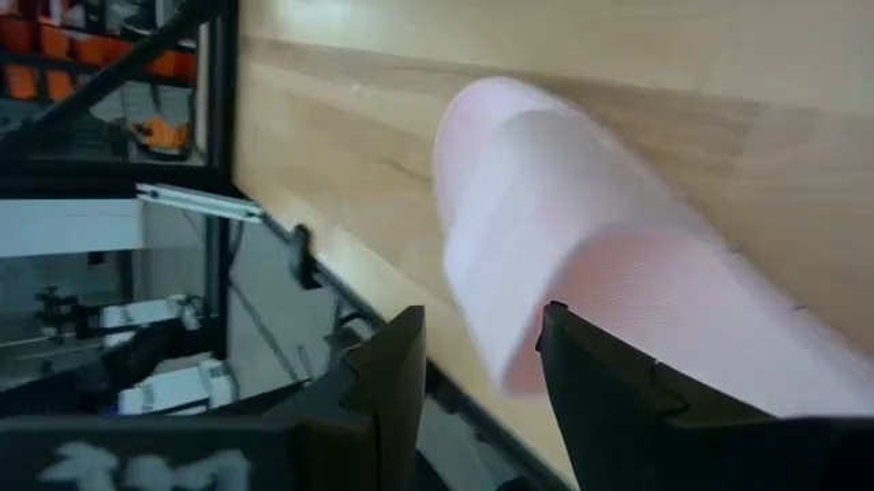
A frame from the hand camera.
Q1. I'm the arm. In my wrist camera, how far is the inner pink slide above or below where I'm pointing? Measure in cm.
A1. Up: 1 centimeter.

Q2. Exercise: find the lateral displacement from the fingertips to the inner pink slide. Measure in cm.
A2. Right: 3 centimeters.

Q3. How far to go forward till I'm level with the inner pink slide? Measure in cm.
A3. Around 4 centimeters.

